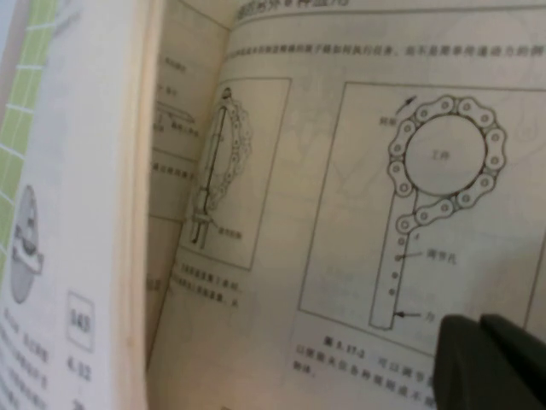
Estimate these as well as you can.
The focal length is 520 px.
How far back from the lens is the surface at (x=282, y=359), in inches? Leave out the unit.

6.5

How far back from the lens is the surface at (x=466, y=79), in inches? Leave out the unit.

5.8

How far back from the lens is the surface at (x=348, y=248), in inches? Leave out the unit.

6.2

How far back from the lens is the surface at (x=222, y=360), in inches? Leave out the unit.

7.1

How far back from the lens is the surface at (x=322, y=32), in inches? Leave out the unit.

7.1

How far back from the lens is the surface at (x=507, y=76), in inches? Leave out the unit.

5.5

